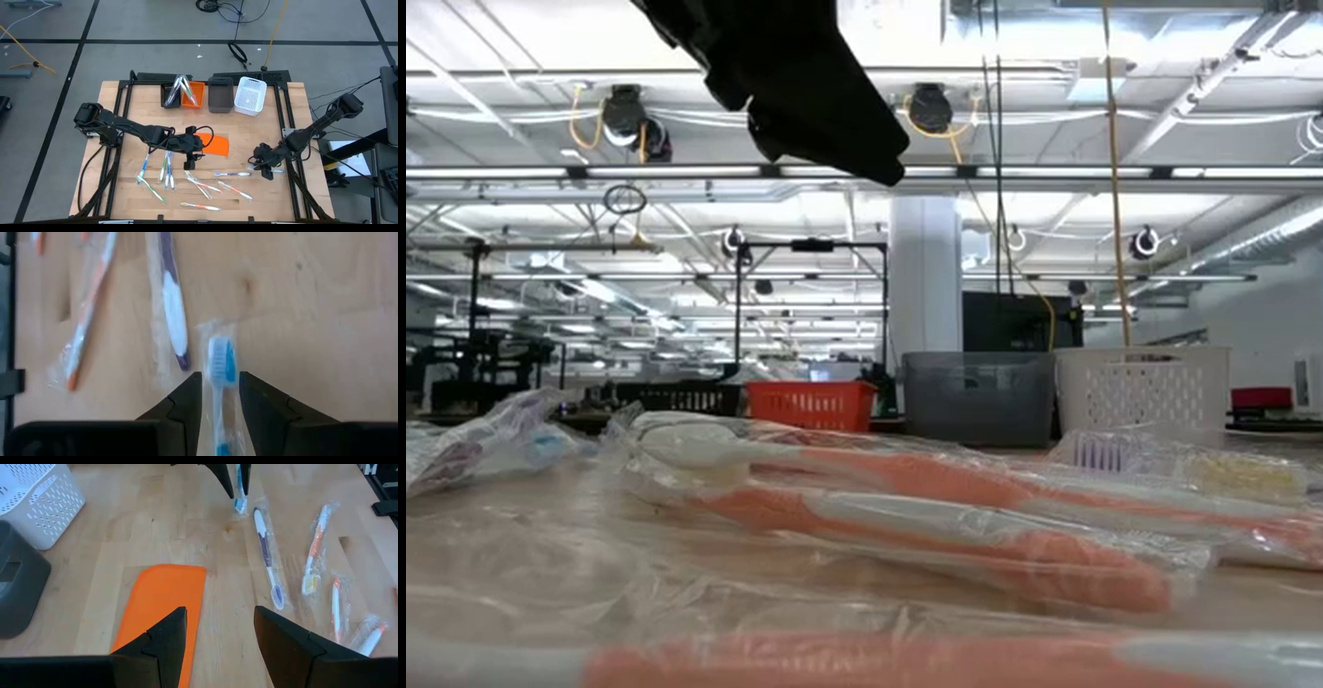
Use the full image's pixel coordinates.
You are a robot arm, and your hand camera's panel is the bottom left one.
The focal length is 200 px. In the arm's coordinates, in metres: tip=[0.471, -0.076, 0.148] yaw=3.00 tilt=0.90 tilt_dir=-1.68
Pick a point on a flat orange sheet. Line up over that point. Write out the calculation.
Flat orange sheet: at (162, 604)
Where the gripper would land: (215, 660)
Offset right in the picture ≈ -0.067 m
Offset up in the picture ≈ 0.070 m
Picture right, in the arm's axes = (cos(yaw), sin(yaw)) = (cos(3.00), sin(3.00)) = (-0.990, 0.141)
Picture up, in the arm's axes = (-sin(yaw), cos(yaw)) = (-0.141, -0.990)
Move = offset right · picture right + offset up · picture up = -0.067 · (-0.990, 0.141) + 0.070 · (-0.141, -0.990) = (0.056, -0.079) m
New position = tip + move = (0.471, -0.076) + (0.056, -0.079) = (0.527, -0.155) m
Distance to move = √(0.056² + (-0.079)²) = 0.097 m
Already lined up (within 0.02 m)? 0.097 ≥ 0.02, so no
